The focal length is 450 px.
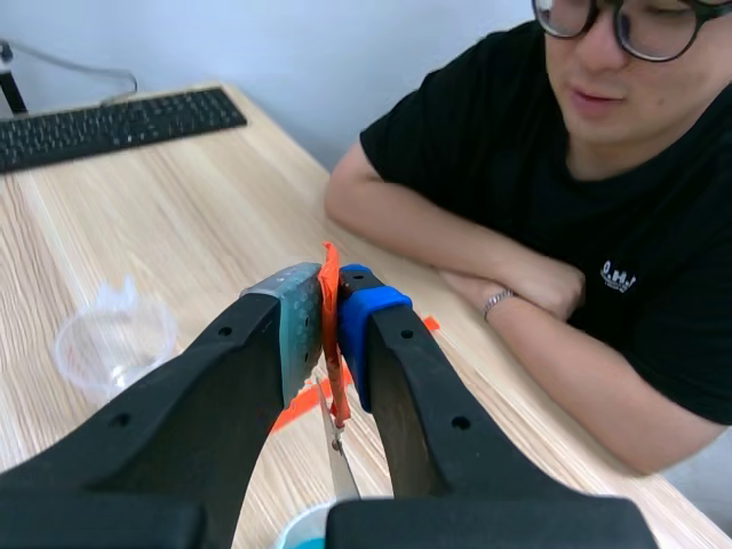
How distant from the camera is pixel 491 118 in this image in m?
0.509

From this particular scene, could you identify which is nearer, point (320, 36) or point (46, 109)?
point (320, 36)

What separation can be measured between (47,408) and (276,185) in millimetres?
409

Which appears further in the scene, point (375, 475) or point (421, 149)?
point (421, 149)

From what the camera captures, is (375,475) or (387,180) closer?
(375,475)

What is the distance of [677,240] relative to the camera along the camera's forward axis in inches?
16.81

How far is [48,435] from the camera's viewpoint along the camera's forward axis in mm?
399

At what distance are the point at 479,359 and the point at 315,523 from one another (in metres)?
0.280

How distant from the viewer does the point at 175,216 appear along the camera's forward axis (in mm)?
608

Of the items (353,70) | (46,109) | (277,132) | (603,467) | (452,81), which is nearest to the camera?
(603,467)

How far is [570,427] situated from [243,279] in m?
0.418

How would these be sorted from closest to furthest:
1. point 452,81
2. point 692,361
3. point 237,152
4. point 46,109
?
point 692,361, point 452,81, point 237,152, point 46,109

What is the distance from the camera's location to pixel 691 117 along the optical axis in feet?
1.204

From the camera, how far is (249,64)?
33.21 inches

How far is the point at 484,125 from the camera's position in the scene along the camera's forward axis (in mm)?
516

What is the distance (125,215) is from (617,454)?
0.662 m

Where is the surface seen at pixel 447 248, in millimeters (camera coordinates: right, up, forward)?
(93, 29, 559)

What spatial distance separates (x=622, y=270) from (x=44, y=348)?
61.8 centimetres

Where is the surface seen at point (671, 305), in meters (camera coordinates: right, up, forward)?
(0.290, -0.033, 0.430)

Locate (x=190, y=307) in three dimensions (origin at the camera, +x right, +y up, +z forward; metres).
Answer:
(-0.211, -0.041, 0.516)

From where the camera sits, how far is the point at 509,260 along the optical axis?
53.7 centimetres

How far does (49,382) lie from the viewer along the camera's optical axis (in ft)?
1.412

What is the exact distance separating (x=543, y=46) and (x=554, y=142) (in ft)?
0.324
